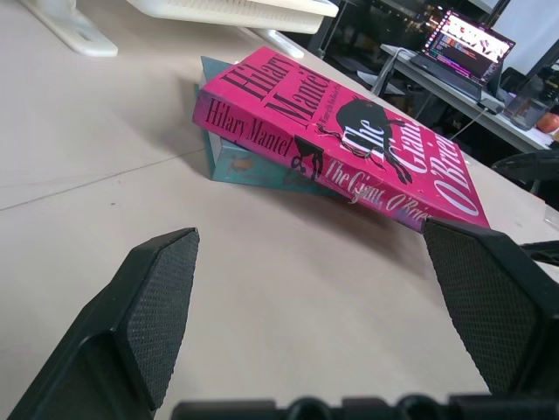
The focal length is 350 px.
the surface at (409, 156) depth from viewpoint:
0.289 meters
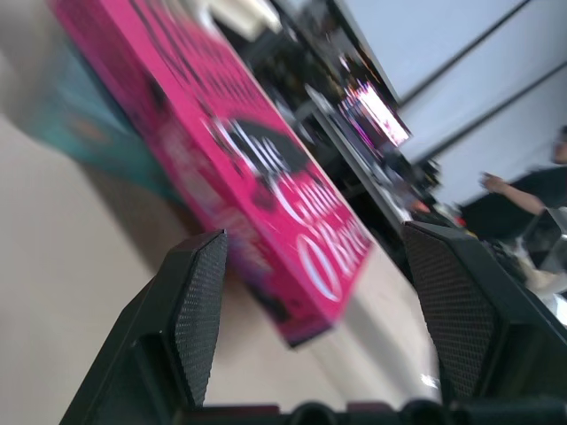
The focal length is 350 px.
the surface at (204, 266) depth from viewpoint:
0.083 meters
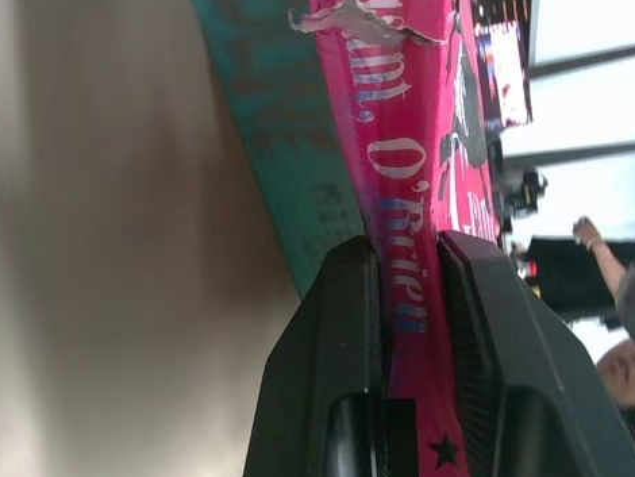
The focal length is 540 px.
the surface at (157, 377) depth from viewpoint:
0.111 meters
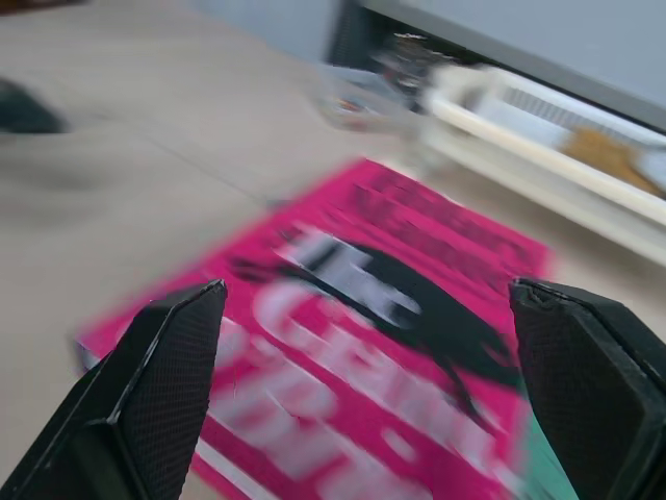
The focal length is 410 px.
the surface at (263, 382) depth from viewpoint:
0.147 meters
